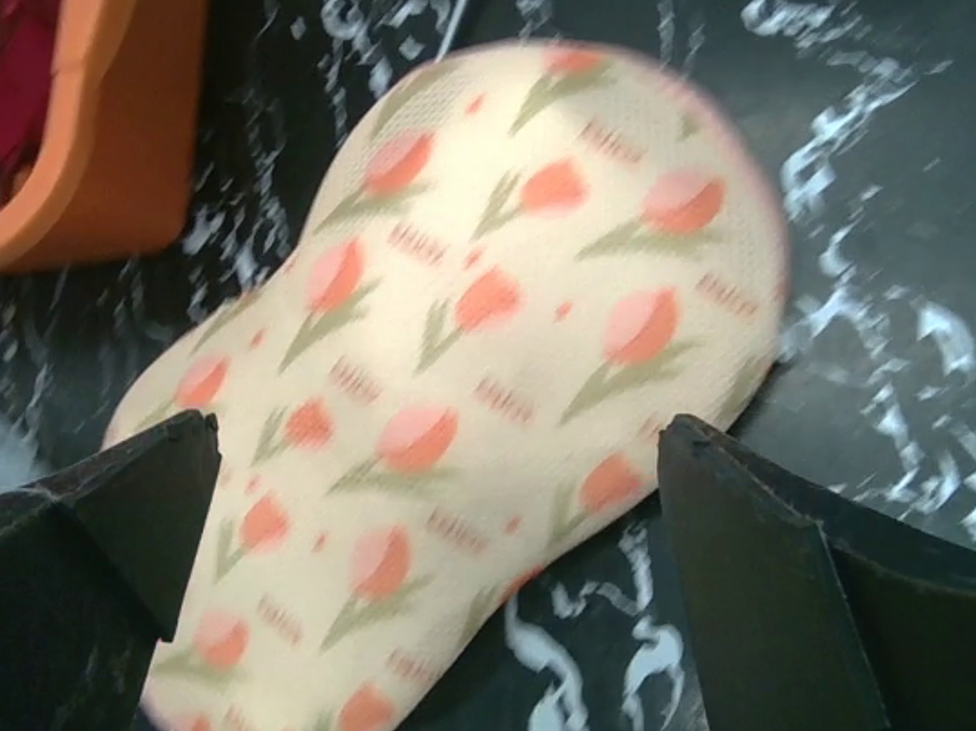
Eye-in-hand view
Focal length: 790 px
[request] So in this frame, is the gripper off to the right or the left of the orange bin at <95, 207>?
1) left 2) right
[reply] 2
[request] Hey, if I nudge the gripper 4 inches forward, are the fingertips going to end up past the orange bin at <95, 207>?
1) Yes 2) No
[reply] 2
